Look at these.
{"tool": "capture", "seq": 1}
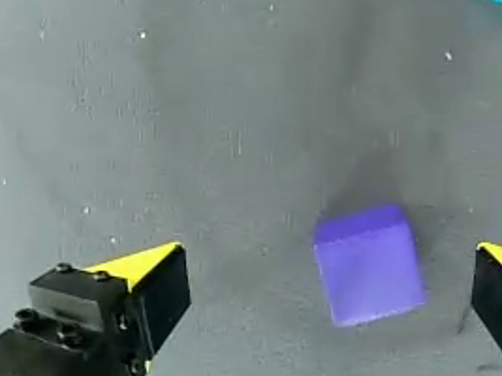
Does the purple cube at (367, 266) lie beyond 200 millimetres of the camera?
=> nope
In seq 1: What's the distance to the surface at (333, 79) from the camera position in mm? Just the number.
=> 139
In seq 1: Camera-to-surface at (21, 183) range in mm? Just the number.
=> 180
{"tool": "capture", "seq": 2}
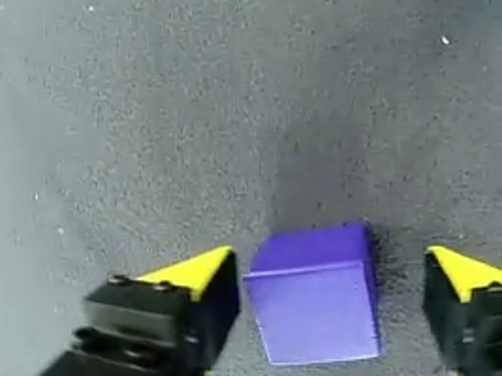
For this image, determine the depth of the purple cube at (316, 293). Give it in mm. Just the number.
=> 91
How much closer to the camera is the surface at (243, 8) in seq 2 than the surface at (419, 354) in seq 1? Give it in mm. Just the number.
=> 36
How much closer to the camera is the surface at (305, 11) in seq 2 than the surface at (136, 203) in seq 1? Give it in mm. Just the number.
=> 56
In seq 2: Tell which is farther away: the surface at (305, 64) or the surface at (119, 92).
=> surface at (119, 92)
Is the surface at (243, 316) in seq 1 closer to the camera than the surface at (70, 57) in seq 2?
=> nope
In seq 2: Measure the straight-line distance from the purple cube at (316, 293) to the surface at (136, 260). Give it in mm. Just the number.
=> 79
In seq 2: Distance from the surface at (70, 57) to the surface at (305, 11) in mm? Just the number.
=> 91
